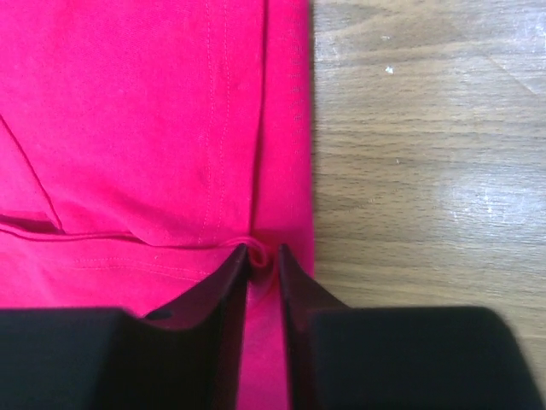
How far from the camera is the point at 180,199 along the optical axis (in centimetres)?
16.1

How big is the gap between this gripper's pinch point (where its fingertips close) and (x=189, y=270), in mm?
46

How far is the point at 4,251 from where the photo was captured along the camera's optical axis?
209 mm

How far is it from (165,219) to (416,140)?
0.120 meters

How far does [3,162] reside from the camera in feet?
0.604

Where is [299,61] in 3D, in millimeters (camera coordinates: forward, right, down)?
(126, 9, -55)

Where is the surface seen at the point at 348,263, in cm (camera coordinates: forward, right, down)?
(15.8, 3.4, 2.7)

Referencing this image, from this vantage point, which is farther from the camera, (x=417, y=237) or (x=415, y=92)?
(x=417, y=237)

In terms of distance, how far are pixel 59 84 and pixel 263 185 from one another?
4.31 inches

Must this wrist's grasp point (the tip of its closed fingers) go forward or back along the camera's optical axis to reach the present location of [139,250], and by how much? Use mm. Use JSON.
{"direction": "forward", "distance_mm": 27}

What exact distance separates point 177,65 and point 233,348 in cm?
11.2

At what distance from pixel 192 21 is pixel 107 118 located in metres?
0.062

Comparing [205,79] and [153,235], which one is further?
[153,235]

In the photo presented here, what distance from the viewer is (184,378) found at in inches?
2.25

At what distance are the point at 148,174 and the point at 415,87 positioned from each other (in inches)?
4.81

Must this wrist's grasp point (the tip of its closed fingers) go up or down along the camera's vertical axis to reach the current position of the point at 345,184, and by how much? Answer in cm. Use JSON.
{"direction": "up", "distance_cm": 2.9}

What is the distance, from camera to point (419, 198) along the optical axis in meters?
0.136

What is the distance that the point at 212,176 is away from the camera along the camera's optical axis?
152mm

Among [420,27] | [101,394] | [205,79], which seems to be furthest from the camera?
[205,79]

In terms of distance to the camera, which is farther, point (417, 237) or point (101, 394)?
point (417, 237)

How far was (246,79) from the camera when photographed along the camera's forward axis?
133 millimetres

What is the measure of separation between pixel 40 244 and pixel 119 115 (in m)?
0.096

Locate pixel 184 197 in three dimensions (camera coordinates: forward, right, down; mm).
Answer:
(160, -43, -4)

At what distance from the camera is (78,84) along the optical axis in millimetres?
155

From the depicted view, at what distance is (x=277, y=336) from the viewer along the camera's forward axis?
0.176 metres

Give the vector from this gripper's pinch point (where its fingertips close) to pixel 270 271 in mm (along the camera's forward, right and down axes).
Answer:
(9, 4, 11)

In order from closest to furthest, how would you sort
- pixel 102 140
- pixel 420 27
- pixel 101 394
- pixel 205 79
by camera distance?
pixel 101 394
pixel 420 27
pixel 205 79
pixel 102 140
